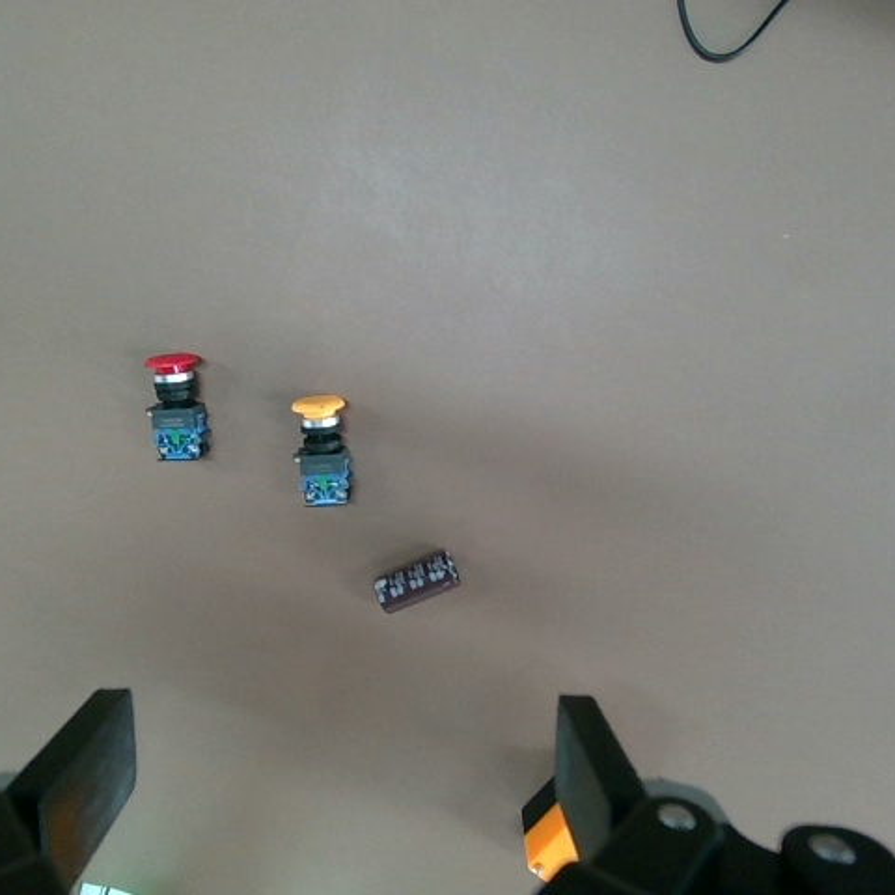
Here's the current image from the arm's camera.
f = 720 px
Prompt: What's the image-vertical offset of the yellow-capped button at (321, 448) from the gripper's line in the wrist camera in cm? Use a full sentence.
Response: In the wrist camera image, the vertical offset of the yellow-capped button at (321, 448) from the gripper's pointing line is 1.8 cm up.

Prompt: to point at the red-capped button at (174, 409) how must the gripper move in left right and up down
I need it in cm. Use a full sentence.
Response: To center the red-capped button at (174, 409) on the tool axis, the gripper moves 15.4 cm to the left and 4.7 cm up.

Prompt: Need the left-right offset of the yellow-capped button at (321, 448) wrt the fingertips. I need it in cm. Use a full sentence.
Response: The lateral move that lines the hand up with the yellow-capped button at (321, 448) is 4.4 cm to the left.

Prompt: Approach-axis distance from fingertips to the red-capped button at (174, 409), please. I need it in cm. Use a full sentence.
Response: The approach depth from the fingertips to the red-capped button at (174, 409) is about 38.3 cm.

